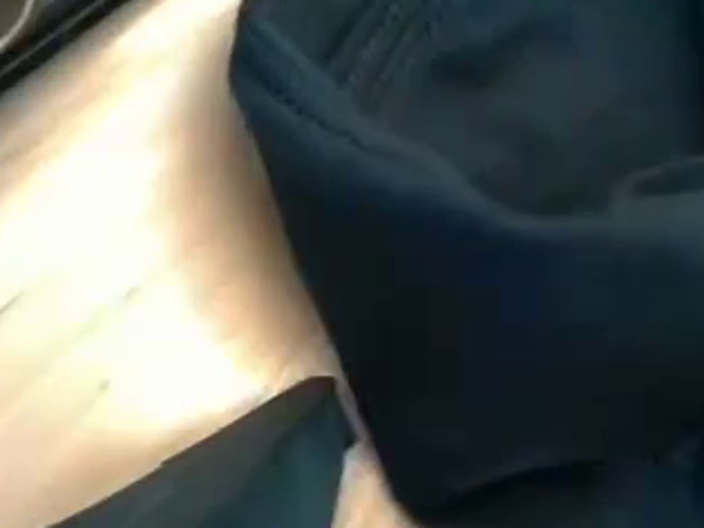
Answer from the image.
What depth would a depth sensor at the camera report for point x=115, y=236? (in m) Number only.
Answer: 0.098
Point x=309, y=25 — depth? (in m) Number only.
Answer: 0.114
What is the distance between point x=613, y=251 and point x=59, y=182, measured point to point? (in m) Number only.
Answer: 0.072
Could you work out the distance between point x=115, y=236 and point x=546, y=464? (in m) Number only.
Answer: 0.067
